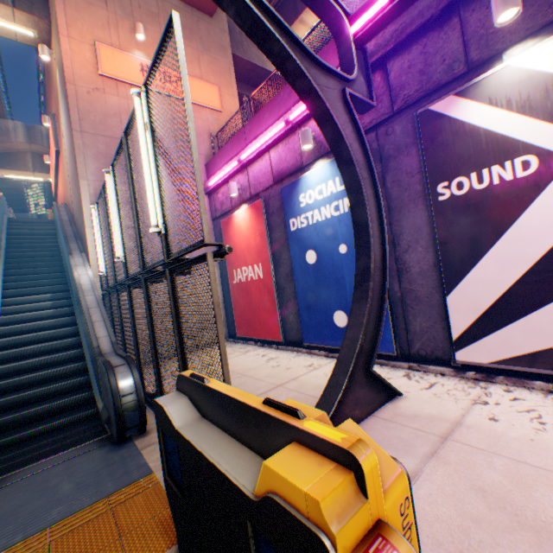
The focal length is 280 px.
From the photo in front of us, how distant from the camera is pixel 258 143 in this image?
7855mm

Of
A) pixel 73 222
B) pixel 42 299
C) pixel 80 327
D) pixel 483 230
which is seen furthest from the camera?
pixel 73 222

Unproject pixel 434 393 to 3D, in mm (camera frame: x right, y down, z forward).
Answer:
(2419, 1796, 4242)

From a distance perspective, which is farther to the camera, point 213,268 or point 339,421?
point 339,421

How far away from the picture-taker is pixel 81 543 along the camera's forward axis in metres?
2.45

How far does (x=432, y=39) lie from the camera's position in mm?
4566

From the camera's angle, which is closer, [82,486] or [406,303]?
[82,486]

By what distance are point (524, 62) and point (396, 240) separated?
2918mm

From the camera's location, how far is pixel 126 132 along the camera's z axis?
4602 millimetres

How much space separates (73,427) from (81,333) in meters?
2.45

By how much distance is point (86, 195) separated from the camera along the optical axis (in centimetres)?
851

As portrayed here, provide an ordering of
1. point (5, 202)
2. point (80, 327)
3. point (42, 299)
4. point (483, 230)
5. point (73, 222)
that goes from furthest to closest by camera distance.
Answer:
point (5, 202) > point (73, 222) > point (42, 299) > point (80, 327) > point (483, 230)

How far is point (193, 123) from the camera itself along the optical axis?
9.11 feet

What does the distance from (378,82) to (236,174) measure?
5256 millimetres

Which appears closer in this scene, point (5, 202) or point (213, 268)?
point (213, 268)

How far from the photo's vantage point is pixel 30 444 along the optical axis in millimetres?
4480

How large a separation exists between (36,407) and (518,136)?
8.91 metres

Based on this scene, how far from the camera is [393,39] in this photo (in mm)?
4879

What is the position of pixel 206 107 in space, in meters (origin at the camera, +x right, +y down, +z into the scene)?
(-2.90, -6.96, 11.39)

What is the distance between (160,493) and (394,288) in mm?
4902

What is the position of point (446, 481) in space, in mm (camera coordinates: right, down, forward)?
(1564, 1890, 2547)

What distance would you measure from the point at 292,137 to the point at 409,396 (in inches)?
253

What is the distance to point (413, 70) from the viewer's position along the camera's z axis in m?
4.84
